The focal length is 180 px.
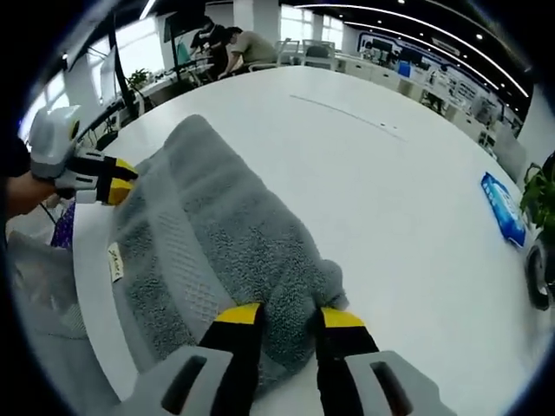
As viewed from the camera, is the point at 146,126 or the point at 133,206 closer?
the point at 133,206

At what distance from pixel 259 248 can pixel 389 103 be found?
0.613 meters

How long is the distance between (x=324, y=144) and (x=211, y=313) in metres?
0.245

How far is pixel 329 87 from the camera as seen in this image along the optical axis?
0.460 m

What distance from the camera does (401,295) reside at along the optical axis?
0.406 ft

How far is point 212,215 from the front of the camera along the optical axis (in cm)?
14.4

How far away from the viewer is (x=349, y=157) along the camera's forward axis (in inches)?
8.90

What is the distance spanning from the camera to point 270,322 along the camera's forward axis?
9.8cm

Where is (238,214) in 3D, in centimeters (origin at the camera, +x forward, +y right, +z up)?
(14.2, -3.7, 0.6)

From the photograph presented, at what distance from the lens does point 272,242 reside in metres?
0.127

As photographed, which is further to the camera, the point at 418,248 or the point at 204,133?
the point at 204,133

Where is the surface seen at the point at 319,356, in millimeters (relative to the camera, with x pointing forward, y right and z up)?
(69, 17, -65)

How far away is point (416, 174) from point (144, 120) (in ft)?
2.337

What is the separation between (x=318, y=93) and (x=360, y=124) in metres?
0.206

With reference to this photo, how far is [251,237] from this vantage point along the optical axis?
13.0 centimetres

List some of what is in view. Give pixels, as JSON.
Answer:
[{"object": "blue packet", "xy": [503, 208]}]

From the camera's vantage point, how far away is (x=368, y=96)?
43.8 centimetres

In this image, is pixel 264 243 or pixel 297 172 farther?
pixel 297 172
